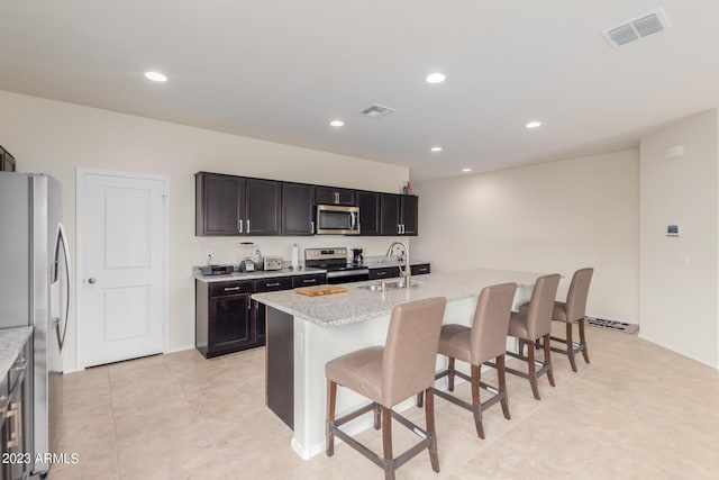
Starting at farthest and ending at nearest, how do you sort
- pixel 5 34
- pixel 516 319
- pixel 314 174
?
pixel 314 174, pixel 516 319, pixel 5 34

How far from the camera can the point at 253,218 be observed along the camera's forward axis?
430 centimetres

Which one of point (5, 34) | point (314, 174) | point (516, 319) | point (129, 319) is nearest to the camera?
point (5, 34)

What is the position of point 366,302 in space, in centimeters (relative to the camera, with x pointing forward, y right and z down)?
(231, 5, 43)

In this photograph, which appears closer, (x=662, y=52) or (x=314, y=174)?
(x=662, y=52)

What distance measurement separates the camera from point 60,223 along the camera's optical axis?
2.21 m

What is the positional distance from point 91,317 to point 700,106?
6610 mm

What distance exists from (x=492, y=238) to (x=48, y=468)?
6.79m

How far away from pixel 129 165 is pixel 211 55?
2.01 m

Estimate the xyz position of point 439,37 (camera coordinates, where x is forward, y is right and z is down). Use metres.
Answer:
(2.19, 0.52, -1.30)

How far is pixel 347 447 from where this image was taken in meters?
2.27

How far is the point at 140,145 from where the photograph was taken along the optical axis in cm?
379

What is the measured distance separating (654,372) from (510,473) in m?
2.54

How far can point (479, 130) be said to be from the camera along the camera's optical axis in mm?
4172

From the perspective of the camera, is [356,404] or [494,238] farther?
[494,238]

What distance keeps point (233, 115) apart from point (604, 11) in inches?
128

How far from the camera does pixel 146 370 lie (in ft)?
11.5

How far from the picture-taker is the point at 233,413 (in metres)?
2.68

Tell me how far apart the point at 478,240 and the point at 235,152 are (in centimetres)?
505

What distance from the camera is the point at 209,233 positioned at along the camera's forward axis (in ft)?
13.0

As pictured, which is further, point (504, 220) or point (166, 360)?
point (504, 220)

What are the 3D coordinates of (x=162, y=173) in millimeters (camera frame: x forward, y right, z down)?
(3928, -2273, -764)

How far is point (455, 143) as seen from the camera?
15.6 ft
